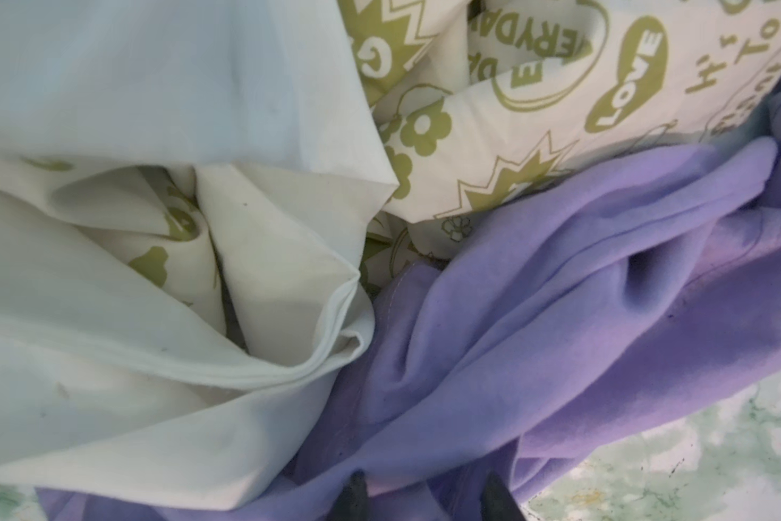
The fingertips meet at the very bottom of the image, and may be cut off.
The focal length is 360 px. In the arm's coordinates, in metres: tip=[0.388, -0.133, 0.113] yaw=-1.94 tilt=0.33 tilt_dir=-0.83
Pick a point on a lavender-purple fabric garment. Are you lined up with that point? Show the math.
Lavender-purple fabric garment: at (519, 356)
Going straight down, the gripper lands at: (419, 491)
Error right in the image ≈ 0.031 m
Error up in the image ≈ 0.030 m
Image right, in the arm's axes = (cos(yaw), sin(yaw)) = (cos(-1.94), sin(-1.94)) = (-0.361, -0.933)
Image up, in the arm's axes = (-sin(yaw), cos(yaw)) = (0.933, -0.361)
Move = error right * image right + error up * image up = 0.031 * (-0.361, -0.933) + 0.030 * (0.933, -0.361) = (0.017, -0.040) m
New position = tip + move = (0.388, -0.133) + (0.017, -0.040) = (0.405, -0.173) m
Distance to move = sqrt(0.017^2 + (-0.040)^2) = 0.043 m
Lined up (within 0.02 m)? 0.043 >= 0.02, so no
